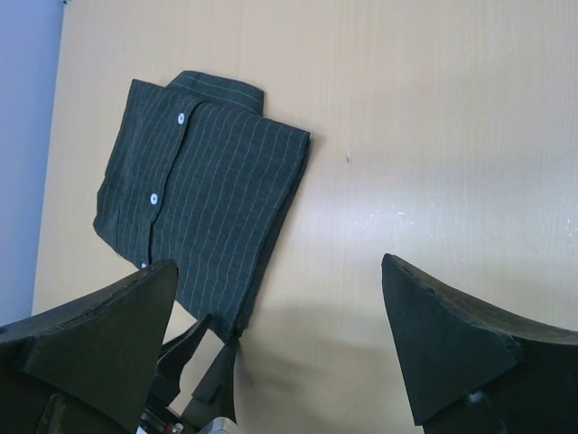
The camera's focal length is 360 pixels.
> Estimate the left/right move needed to align the gripper with the small white buttons located at <181, 118>. Answer in m. Leave out the unit. Positive means right.
-0.103
> I need to know whether the collar located at <221, 89> is less than 0.2 metres from the hand's fingertips. Write 1 for yes and 0 for no.
0
> How far is it, along the gripper's heading, from the fingertips to the small white buttons located at <181, 118>? Answer in m. Leave out the unit.
0.228
